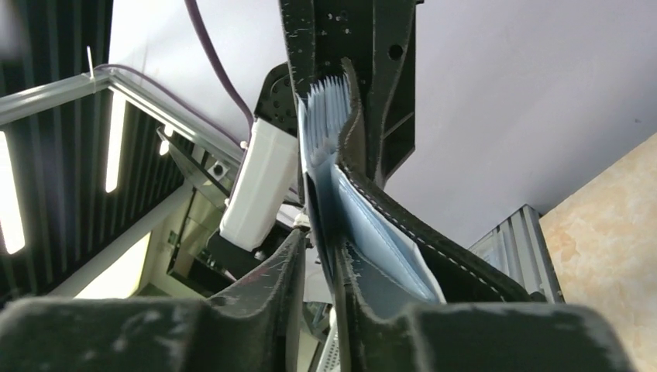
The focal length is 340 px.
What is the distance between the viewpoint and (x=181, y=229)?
15.782 ft

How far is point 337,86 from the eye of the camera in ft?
0.503

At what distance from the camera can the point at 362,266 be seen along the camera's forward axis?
9.9cm

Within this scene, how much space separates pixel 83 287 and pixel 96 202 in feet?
3.400

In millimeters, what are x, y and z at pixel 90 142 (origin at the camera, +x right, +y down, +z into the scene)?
(-1916, -364, 2663)

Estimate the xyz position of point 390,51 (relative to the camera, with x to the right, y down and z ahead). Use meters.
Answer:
(0.033, -0.073, 0.178)

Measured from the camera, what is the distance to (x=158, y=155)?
384.1cm

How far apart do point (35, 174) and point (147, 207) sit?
2028 millimetres

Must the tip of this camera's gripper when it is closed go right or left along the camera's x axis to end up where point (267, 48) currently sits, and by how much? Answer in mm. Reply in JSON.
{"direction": "left", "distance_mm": 111}

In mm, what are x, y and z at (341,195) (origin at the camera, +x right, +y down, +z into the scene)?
(4, 3, 116)

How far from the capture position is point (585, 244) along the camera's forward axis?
0.469 meters

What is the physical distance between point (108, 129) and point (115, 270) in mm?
2133

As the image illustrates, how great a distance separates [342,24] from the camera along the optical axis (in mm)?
187

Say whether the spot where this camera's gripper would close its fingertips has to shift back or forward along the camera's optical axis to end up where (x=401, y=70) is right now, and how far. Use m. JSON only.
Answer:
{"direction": "forward", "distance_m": 0.026}

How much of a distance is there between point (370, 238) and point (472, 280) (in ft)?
0.102

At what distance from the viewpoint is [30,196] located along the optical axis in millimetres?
2420

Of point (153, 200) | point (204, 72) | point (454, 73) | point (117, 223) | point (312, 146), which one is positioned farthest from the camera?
point (153, 200)

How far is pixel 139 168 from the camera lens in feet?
11.868

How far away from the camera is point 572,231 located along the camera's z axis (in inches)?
19.76

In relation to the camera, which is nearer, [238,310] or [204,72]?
[238,310]

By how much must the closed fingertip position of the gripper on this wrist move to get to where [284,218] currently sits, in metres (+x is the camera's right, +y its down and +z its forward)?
(-0.058, 0.021, 0.321)

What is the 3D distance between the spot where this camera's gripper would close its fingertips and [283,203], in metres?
0.292

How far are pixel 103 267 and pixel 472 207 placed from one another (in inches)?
167.89

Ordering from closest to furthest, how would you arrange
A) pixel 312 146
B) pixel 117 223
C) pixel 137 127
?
pixel 312 146, pixel 137 127, pixel 117 223

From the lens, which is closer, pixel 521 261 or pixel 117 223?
pixel 521 261

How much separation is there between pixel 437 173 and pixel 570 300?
31.0 cm

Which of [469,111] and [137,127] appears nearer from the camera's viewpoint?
[469,111]
